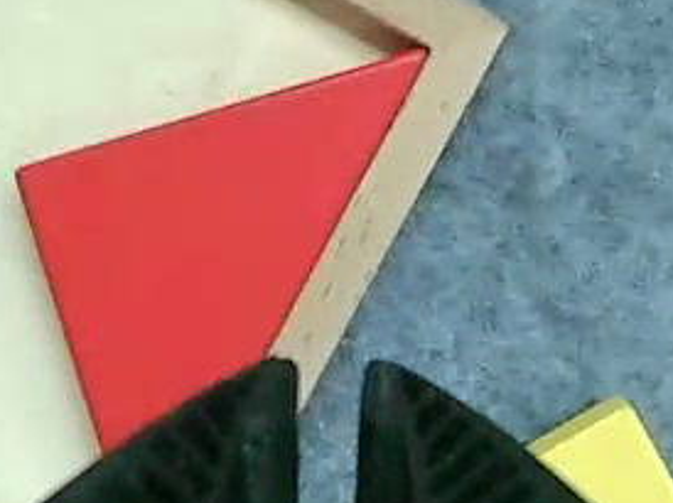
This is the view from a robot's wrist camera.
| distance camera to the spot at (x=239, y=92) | 7.2 in. |
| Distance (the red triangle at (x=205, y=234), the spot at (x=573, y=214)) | 2.5 in. |
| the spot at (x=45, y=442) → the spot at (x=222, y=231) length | 1.8 in. |
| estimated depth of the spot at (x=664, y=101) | 7.4 in. |
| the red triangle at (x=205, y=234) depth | 7.0 in. |
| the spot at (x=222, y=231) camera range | 7.0 in. |
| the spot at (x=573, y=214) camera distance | 7.4 in. |
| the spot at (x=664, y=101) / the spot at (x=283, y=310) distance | 2.9 in. |
